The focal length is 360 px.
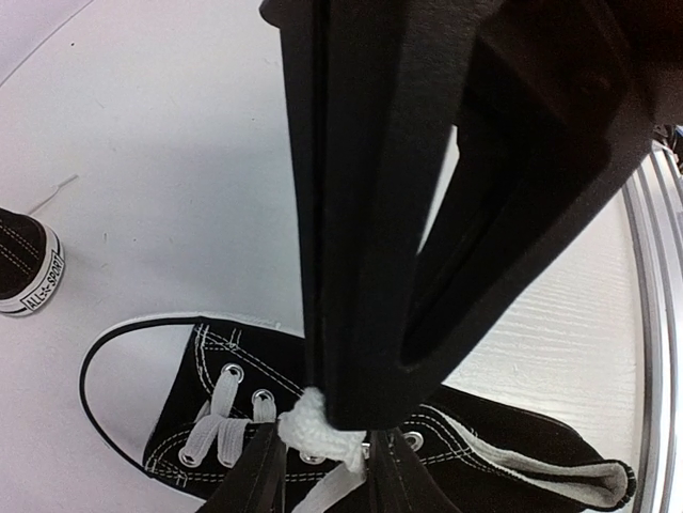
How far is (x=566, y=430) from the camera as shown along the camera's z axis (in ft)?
0.435

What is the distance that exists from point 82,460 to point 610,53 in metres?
0.253

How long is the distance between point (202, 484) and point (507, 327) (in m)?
0.175

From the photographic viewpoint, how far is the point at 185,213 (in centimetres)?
21.6

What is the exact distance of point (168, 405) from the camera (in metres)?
0.129

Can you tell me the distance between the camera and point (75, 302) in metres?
0.185

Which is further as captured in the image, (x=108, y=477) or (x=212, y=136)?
(x=212, y=136)

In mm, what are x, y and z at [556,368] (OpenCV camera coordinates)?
(131, 69, 177)

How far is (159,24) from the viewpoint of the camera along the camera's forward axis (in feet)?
1.094

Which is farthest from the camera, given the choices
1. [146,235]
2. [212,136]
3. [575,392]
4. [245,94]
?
[245,94]

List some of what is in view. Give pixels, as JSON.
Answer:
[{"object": "lace", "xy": [304, 422]}]

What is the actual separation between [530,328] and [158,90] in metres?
0.337

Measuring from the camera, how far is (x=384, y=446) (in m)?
0.078

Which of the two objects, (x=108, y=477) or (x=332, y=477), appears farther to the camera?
(x=108, y=477)

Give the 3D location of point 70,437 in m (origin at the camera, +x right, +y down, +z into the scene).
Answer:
(-0.147, 0.106, 0.149)

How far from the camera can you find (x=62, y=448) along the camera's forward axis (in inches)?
5.72

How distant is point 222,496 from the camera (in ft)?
0.187

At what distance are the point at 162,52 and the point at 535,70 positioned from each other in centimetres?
37.0
